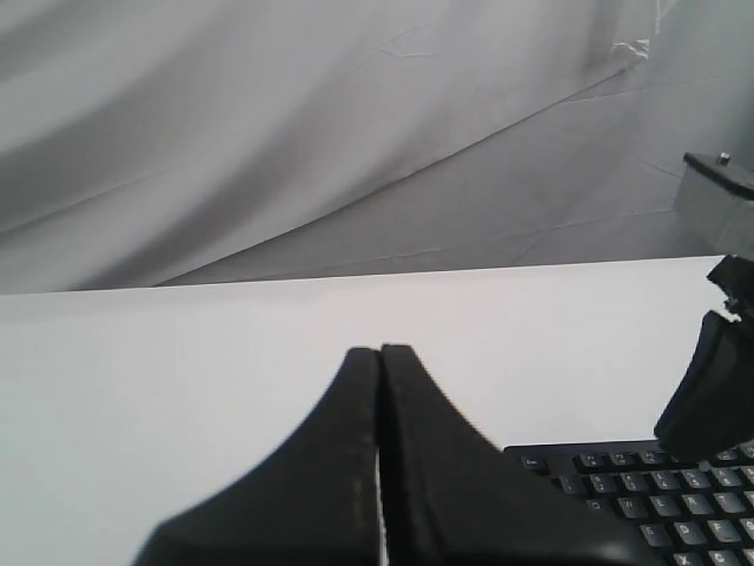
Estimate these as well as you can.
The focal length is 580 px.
Question: What advance is still needed to bring the fingertips level with the keyboard at pixel (660, 497), in cm? Round it.
Answer: 10

Question: Estimate how far the keyboard at pixel (660, 497) sits to the left or right of the gripper tips. Measure in cm. Round it. Use signs: + is right.
Answer: 12

Question: Given the wrist camera frame, should the end effector be moved up or down to point directly at the keyboard at pixel (660, 497)?
Answer: down

